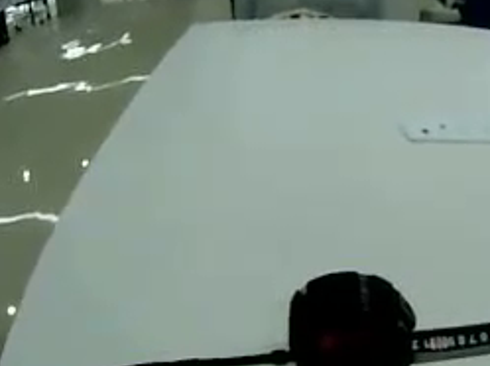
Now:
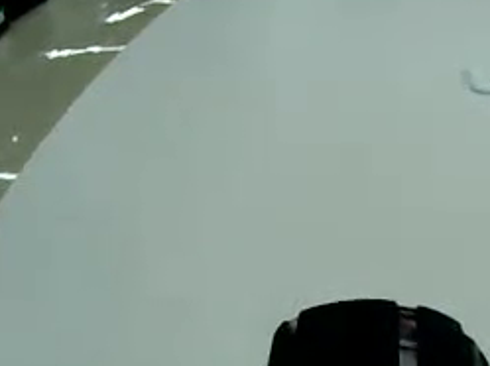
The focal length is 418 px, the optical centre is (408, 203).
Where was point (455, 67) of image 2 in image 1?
[395, 120]
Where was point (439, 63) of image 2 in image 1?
[382, 117]
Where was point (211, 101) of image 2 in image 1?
[211, 155]
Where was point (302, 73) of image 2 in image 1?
[277, 131]
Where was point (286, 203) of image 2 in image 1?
[280, 229]
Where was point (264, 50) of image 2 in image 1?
[245, 111]
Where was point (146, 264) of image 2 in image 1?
[187, 274]
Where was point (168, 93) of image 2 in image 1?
[174, 149]
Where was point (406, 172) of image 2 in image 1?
[360, 203]
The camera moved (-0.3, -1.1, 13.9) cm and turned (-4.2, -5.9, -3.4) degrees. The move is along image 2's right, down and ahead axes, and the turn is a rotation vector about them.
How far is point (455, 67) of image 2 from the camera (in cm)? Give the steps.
Match in image 1: (395, 120)
Lens distortion: too large to triangulate
Depth by eye: about 46.0 cm
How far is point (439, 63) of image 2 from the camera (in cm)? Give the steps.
Match in image 1: (382, 117)
Lens distortion: too large to triangulate
Depth by eye: about 46.2 cm
